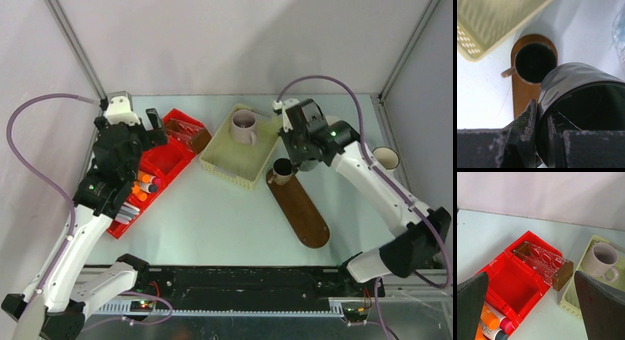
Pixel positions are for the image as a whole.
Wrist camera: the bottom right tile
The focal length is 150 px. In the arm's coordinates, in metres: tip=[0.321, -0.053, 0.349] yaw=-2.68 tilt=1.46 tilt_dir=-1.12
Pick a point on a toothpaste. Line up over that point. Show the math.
Toothpaste: at (489, 320)
Where the gripper would land: (520, 328)
Error right in the picture ≈ -0.075 m
Error up in the picture ≈ 0.003 m
Picture right, in the arm's axes = (cos(yaw), sin(yaw)) = (cos(-2.68), sin(-2.68)) = (-0.895, -0.445)
Picture up, in the arm's axes = (-sin(yaw), cos(yaw)) = (0.445, -0.895)
Move = error right * picture right + error up * picture up = -0.075 * (-0.895, -0.445) + 0.003 * (0.445, -0.895) = (0.068, 0.031) m
New position = tip + move = (0.321, -0.053) + (0.068, 0.031) = (0.389, -0.022) m
Length of the move = sqrt(0.068^2 + 0.031^2) = 0.075 m
Lined up before the move (within 0.02 m)? 0.075 >= 0.02, so no
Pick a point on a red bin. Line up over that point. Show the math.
Red bin: at (516, 284)
Where the gripper would land: (520, 328)
Error right in the picture ≈ -0.019 m
Error up in the picture ≈ 0.133 m
Picture right, in the arm's axes = (cos(yaw), sin(yaw)) = (cos(-2.68), sin(-2.68)) = (-0.895, -0.445)
Picture up, in the arm's axes = (-sin(yaw), cos(yaw)) = (0.445, -0.895)
Move = error right * picture right + error up * picture up = -0.019 * (-0.895, -0.445) + 0.133 * (0.445, -0.895) = (0.076, -0.111) m
New position = tip + move = (0.321, -0.053) + (0.076, -0.111) = (0.397, -0.164) m
Length of the move = sqrt(0.076^2 + (-0.111)^2) = 0.135 m
Lined up before the move (within 0.02 m)? 0.135 >= 0.02, so no
